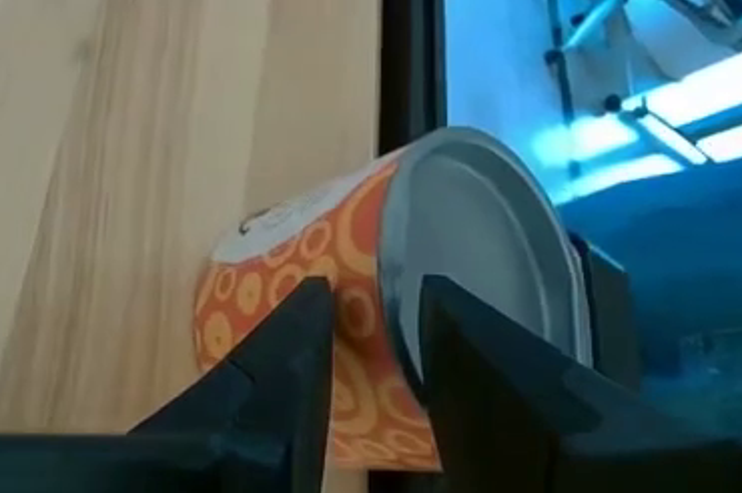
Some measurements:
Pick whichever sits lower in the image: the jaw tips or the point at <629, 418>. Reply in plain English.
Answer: The point at <629, 418> is lower in the image.
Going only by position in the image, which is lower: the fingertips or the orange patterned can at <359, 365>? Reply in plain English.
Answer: The orange patterned can at <359, 365> is lower in the image.
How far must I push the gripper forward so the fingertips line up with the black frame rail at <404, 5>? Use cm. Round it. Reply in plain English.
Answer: The gripper's remaining advance to be level with the black frame rail at <404, 5> is 14 centimeters.
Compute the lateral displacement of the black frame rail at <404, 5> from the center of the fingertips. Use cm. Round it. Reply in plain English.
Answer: The arm's lateral step to align the jaws with the black frame rail at <404, 5> is 2 centimeters right.
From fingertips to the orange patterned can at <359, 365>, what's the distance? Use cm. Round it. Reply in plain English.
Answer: From the end effector fingertips to the orange patterned can at <359, 365> it is 1 centimeter.
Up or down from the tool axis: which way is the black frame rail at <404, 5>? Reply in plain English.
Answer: To aim directly at the black frame rail at <404, 5>, the end effector must shift, in its own frame, up.
